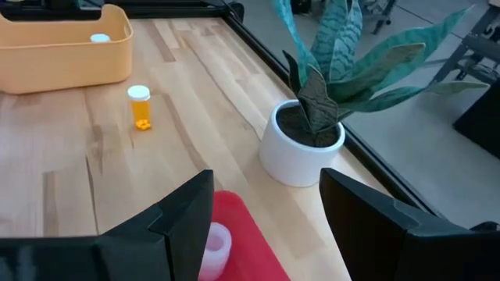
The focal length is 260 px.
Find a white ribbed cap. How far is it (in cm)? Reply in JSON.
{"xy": [139, 94], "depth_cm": 31.9}
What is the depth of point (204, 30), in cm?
61.4
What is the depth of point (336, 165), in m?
0.38
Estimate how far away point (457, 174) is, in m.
1.78
